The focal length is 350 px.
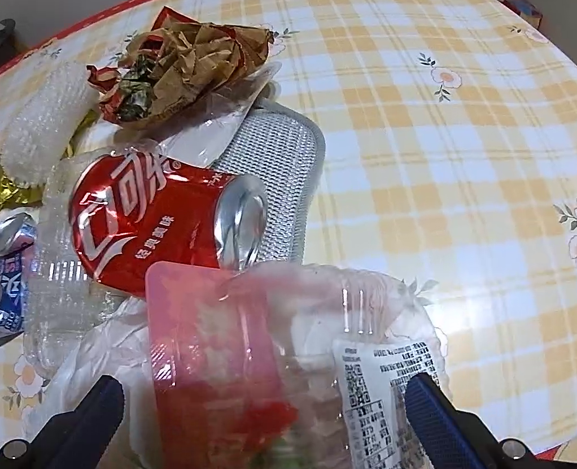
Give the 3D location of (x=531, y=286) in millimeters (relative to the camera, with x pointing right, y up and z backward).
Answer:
(170, -29, -196)

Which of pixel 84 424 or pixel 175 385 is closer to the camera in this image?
pixel 84 424

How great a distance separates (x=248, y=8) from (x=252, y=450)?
1.432ft

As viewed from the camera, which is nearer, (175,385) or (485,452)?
(485,452)

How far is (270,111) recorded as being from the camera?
10.04 inches

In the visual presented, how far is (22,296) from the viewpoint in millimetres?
228

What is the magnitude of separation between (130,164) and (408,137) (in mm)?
199

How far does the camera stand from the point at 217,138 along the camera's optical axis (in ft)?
0.782

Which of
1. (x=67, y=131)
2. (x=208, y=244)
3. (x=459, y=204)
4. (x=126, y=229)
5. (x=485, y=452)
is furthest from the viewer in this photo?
(x=67, y=131)

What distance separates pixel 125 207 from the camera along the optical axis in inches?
6.55

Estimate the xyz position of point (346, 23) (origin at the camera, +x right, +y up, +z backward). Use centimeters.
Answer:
(6.6, 23.1, -32.5)

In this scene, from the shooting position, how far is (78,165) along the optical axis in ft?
0.769

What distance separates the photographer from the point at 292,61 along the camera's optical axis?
30.3cm

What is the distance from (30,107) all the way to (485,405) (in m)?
0.409

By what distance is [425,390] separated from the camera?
95 millimetres

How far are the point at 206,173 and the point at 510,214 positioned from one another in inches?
8.45

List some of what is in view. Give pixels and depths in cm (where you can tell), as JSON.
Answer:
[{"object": "red cola can", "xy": [150, 224], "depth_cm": 17.7}, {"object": "silver mesh mat", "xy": [280, 173]}, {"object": "white plastic bag", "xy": [105, 354], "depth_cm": 12.1}, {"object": "clear lidded food container", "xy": [280, 393]}]

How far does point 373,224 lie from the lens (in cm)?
22.7
